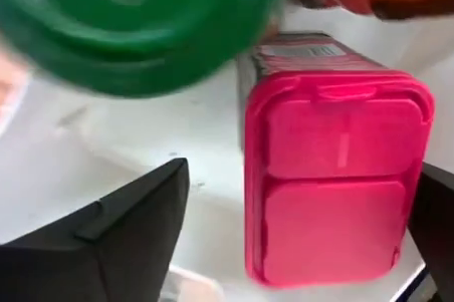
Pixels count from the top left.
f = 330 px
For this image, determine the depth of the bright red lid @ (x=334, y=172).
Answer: ~0.081 meters.
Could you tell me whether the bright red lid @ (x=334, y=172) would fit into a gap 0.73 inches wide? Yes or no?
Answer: No.
